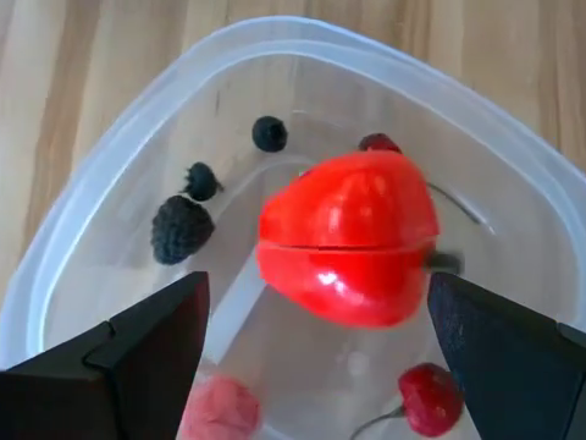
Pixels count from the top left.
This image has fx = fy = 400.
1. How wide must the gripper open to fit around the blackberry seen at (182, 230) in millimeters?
26
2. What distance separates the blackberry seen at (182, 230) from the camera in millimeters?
152
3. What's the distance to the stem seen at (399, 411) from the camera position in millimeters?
156
